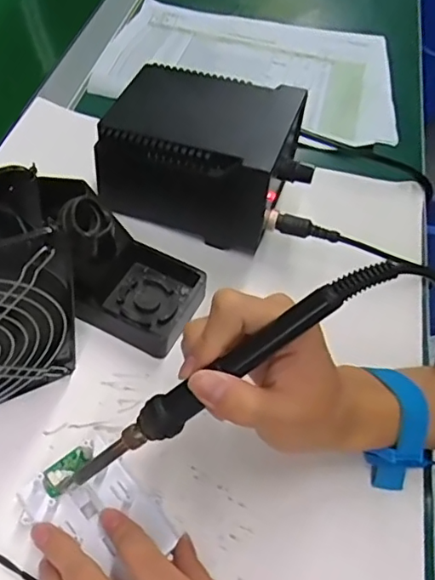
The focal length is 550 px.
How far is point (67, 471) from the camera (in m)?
0.326
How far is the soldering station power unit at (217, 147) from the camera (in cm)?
45.8
